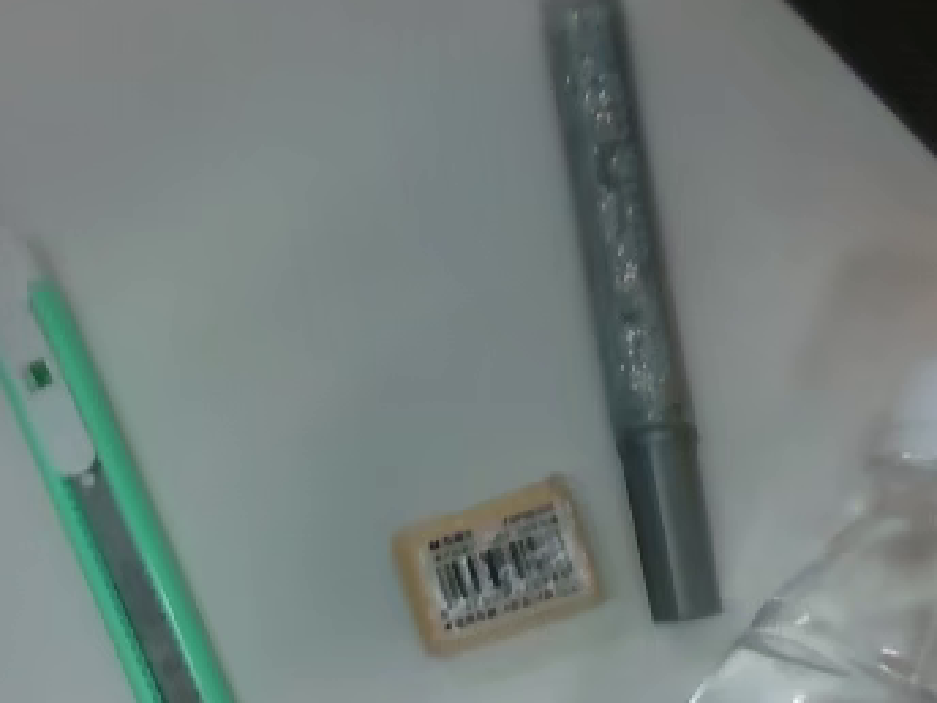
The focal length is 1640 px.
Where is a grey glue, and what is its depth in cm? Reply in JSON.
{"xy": [627, 391], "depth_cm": 28.2}
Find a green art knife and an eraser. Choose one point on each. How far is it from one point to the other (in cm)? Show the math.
Green art knife: pixel (129, 606), depth ≈ 29.5 cm
Eraser: pixel (502, 565), depth ≈ 28.1 cm
Gap across the image ≈ 6.6 cm
Depth gap = 29.5 − 28.1 = 1.4 cm
Total distance = √(gap across the image² + depth gap²) = √(6.6² + 1.4²) = 6.7 cm
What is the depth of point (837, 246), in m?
0.286
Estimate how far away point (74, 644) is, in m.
0.299
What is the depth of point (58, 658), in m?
0.299
